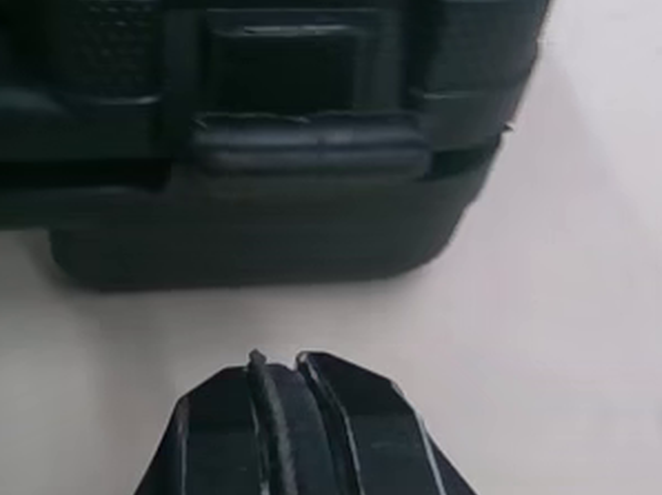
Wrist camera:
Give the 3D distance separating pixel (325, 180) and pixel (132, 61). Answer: 3.0 centimetres
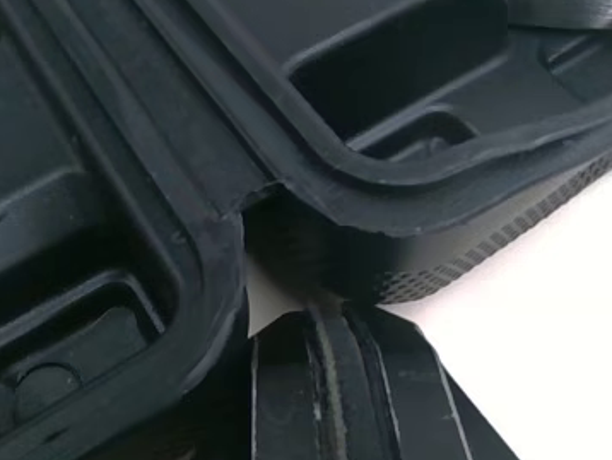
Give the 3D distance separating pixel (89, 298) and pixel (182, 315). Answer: 2.7 centimetres
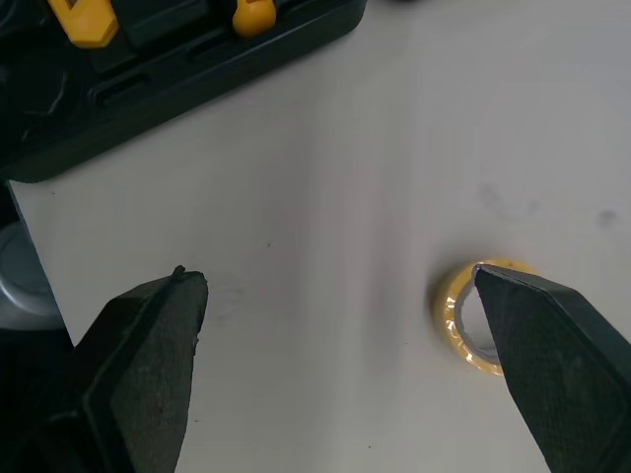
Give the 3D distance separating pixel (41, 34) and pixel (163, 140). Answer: 6.8 centimetres
